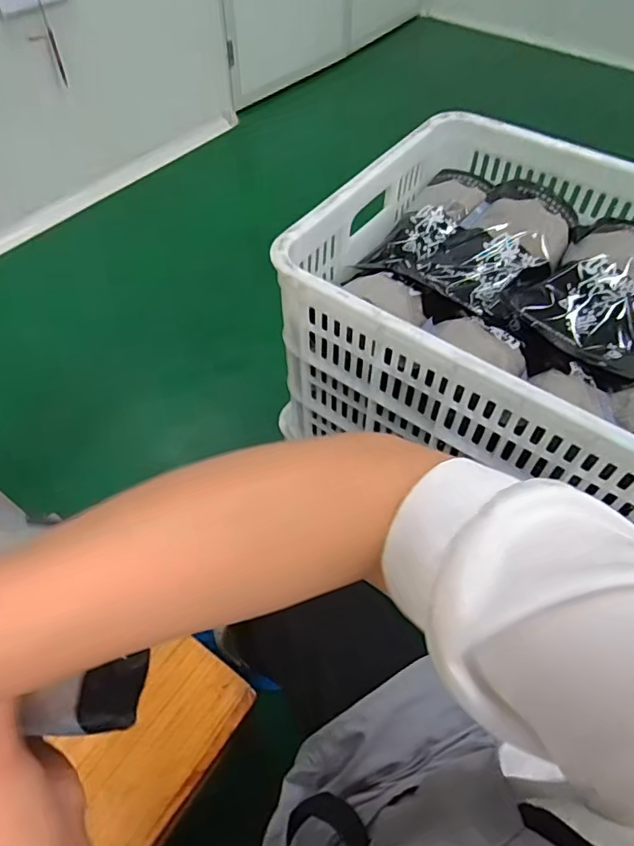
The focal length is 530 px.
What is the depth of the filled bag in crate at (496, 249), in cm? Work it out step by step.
Endpoints: (555, 197), (452, 300)
Physical size: about 18.7 cm
Size in the image = sqrt((555 - 452)^2 + (300 - 197)^2) = 146 px
Depth = focal length * physical size / size in the image = 530 * 18.7 / 146 = 67.9 cm
